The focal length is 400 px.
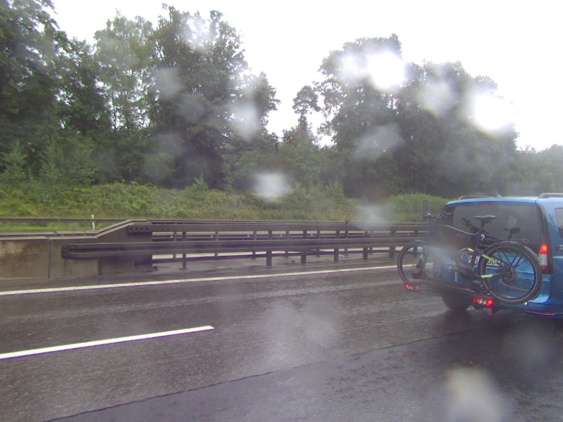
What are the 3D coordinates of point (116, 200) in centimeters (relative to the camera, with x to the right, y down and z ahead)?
(-1439, -88, 3425)

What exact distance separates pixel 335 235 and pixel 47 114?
1449 inches

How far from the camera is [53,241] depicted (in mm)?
8458

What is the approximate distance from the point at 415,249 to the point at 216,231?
7.94m

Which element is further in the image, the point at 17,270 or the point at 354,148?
the point at 354,148

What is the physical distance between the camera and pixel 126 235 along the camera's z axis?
950 cm

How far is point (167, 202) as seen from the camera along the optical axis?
3685cm

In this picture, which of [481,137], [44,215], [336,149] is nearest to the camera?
[44,215]

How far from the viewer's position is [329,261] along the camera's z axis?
1284cm

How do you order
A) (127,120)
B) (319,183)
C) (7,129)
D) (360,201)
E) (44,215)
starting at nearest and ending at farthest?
(44,215)
(7,129)
(127,120)
(319,183)
(360,201)

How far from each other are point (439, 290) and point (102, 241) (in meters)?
7.18

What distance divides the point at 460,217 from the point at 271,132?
44.8m

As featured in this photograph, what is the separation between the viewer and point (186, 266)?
1051 cm

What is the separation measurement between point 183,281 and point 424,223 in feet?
21.0

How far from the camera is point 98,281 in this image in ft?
25.4

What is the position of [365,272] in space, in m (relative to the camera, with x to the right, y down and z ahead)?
(1.26, 0.89, 6.18)

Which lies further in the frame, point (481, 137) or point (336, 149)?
point (481, 137)

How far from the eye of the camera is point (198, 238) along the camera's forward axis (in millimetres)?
12490

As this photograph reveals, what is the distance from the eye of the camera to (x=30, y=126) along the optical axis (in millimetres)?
41063

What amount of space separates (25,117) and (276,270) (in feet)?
137

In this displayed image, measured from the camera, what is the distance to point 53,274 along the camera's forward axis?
27.6 feet

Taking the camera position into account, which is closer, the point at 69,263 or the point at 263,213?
the point at 69,263

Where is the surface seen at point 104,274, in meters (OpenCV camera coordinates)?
(-4.12, 1.41, 9.17)
